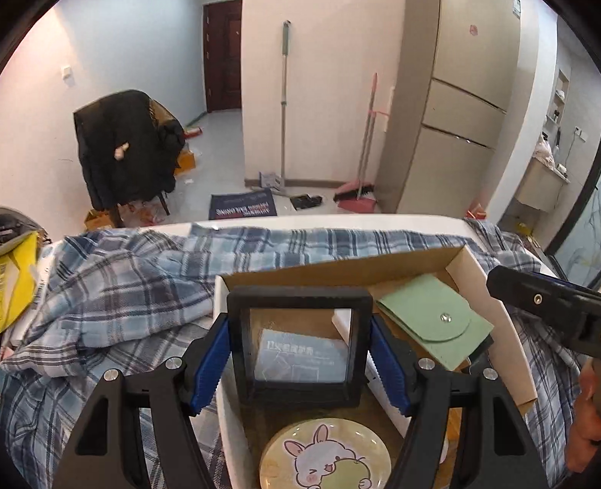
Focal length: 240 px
Between the spot at (356,294) and the spot at (307,69), which is at greater depth? The spot at (307,69).
Which one's nearer, the spot at (382,147) or the spot at (291,366)? The spot at (291,366).
So how far away from us is the spot at (451,252) in this picture? In m, please. Roughly is fine. Approximately 0.20 meters.
Along the viewing direction, how far away is the spot at (319,168)? In m, please. Roughly is fine. Approximately 1.56 meters.
